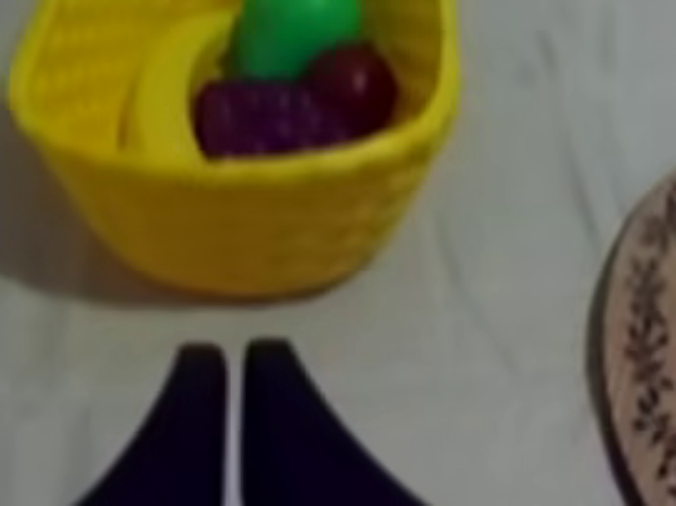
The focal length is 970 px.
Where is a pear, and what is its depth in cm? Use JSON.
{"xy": [296, 16], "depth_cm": 49.3}
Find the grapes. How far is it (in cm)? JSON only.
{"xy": [266, 118], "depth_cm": 45.8}
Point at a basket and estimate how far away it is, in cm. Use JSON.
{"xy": [234, 234], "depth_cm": 38.8}
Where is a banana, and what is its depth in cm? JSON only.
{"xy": [171, 91], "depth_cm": 51.0}
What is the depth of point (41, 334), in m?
0.436
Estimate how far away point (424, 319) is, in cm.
42.4
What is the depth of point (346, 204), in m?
0.374
